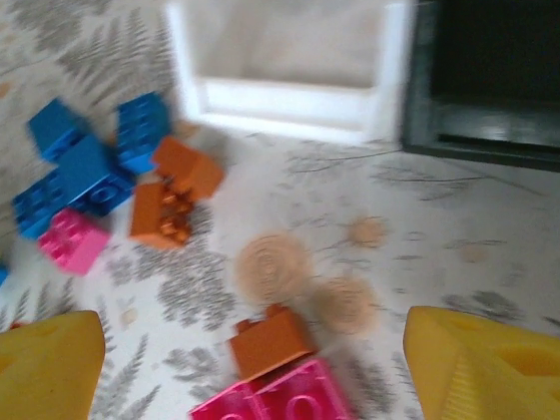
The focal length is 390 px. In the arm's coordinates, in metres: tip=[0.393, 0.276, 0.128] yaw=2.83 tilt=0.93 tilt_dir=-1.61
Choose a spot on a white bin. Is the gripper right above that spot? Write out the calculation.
White bin: pixel (286, 99)
Where the gripper would land: (333, 345)
Gap right in the picture ≈ -0.004 m
Gap up in the picture ≈ 0.114 m
Picture right, in the arm's axes = (cos(yaw), sin(yaw)) = (cos(2.83), sin(2.83)) = (-0.952, 0.307)
Picture up, in the arm's axes = (-sin(yaw), cos(yaw)) = (-0.307, -0.952)
Move = gap right × picture right + gap up × picture up = -0.004 × (-0.952, 0.307) + 0.114 × (-0.307, -0.952) = (-0.031, -0.110) m
New position = tip + move = (0.393, 0.276) + (-0.031, -0.110) = (0.362, 0.166) m
Distance to move = √((-0.031)² + (-0.110)²) = 0.114 m
Lined up (within 0.02 m)? 0.114 ≥ 0.02, so no
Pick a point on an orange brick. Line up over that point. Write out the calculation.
Orange brick: pixel (269, 342)
Where the gripper would land: (333, 345)
Gap right in the picture ≈ -0.022 m
Gap up in the picture ≈ 0.000 m
Picture right, in the arm's axes = (cos(yaw), sin(yaw)) = (cos(2.83), sin(2.83)) = (-0.952, 0.307)
Picture up, in the arm's axes = (-sin(yaw), cos(yaw)) = (-0.307, -0.952)
Move = gap right × picture right + gap up × picture up = -0.022 × (-0.952, 0.307) + 0.000 × (-0.307, -0.952) = (0.021, -0.007) m
New position = tip + move = (0.393, 0.276) + (0.021, -0.007) = (0.414, 0.269) m
Distance to move = √(0.021² + (-0.007)²) = 0.022 m
Already lined up (within 0.02 m)? 0.022 ≥ 0.02, so no
